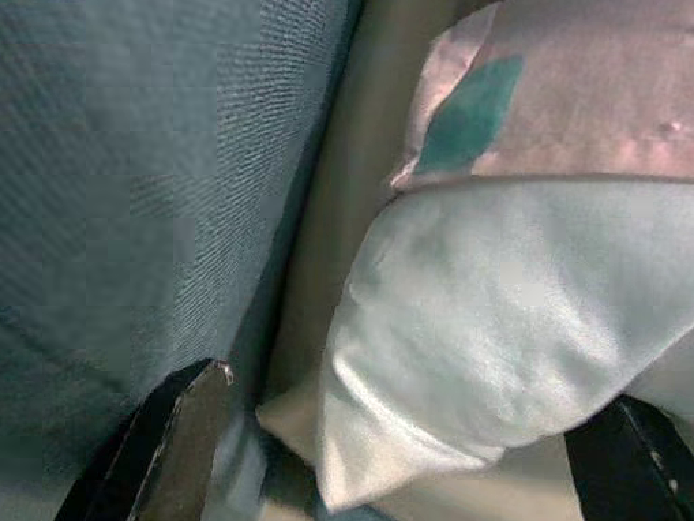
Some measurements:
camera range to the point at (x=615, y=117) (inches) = 3
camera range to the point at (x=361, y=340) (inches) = 4
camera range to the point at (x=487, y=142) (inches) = 4
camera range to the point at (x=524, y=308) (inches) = 3
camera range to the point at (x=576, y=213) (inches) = 3
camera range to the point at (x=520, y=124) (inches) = 4
